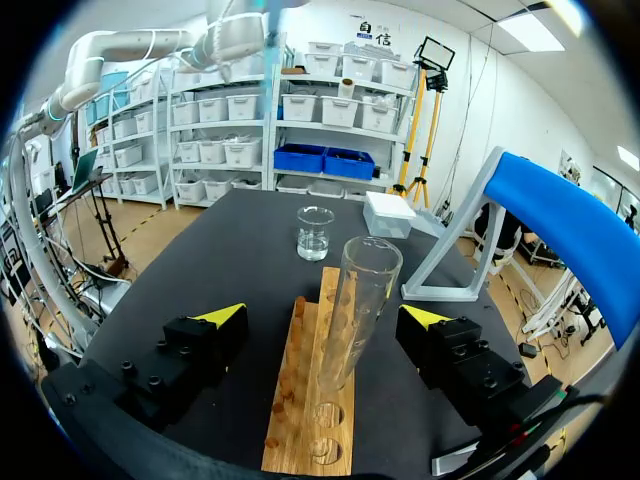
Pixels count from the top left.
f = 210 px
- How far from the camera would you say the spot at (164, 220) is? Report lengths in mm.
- 1815 millimetres
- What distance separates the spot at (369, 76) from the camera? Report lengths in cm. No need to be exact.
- 133 centimetres
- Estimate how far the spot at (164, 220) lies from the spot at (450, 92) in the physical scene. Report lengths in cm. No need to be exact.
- 346 centimetres
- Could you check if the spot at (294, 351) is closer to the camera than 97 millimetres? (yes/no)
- No
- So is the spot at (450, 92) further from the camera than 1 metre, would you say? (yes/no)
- Yes
